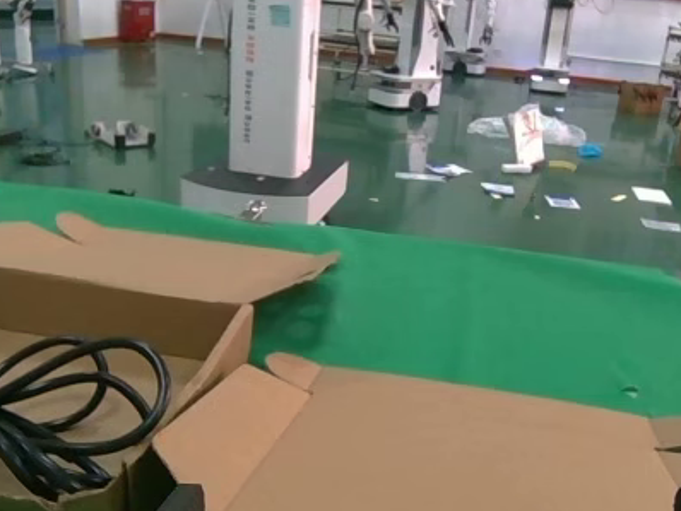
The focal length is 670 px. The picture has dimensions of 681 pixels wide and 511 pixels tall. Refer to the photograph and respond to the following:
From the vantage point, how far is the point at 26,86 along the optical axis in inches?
213.53

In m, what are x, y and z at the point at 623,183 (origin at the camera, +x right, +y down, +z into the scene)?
(1.710, -0.434, 3.919)

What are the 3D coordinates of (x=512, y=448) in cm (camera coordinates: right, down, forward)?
(10.4, 11.7, 40.5)

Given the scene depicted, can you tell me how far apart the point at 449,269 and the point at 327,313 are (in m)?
0.17

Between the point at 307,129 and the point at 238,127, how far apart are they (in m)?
0.28

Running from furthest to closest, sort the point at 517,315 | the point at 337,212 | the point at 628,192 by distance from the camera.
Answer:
the point at 628,192 > the point at 337,212 > the point at 517,315

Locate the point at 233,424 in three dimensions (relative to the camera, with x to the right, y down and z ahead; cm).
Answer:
(-5.9, 9.4, 38.1)

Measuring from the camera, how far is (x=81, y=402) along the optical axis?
1.521 feet

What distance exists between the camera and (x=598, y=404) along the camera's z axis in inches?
19.44

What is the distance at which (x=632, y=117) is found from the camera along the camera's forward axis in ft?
19.04

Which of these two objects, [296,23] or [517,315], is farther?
[296,23]

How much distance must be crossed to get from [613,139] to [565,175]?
1272 mm

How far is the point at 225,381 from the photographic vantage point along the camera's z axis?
0.41m

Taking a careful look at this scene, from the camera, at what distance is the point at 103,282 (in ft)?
1.71

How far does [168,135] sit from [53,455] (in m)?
4.16

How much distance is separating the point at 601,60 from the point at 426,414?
6.55 meters

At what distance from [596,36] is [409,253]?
623.7cm

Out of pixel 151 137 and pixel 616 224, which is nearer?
pixel 616 224

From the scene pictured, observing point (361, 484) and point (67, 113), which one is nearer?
point (361, 484)

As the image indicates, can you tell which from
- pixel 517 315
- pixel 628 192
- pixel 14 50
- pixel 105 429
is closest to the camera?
pixel 105 429

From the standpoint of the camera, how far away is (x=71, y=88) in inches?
215.43

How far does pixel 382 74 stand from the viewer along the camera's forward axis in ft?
18.58

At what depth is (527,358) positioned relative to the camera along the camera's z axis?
0.55 meters
